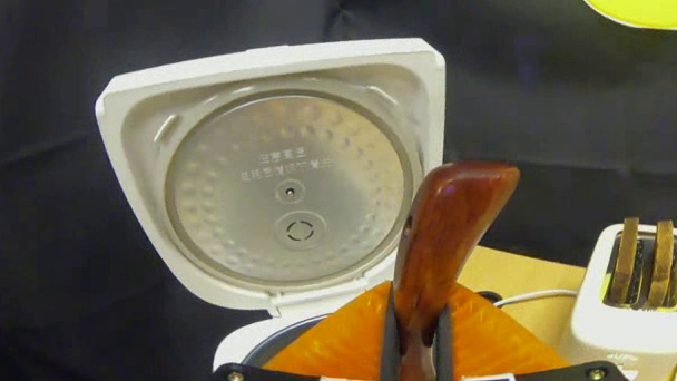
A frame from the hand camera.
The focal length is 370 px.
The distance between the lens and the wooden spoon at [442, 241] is 3.8 inches.
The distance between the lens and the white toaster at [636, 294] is 8.7 inches.
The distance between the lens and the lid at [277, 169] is 8.8 inches.
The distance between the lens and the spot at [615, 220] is 21.6 inches.
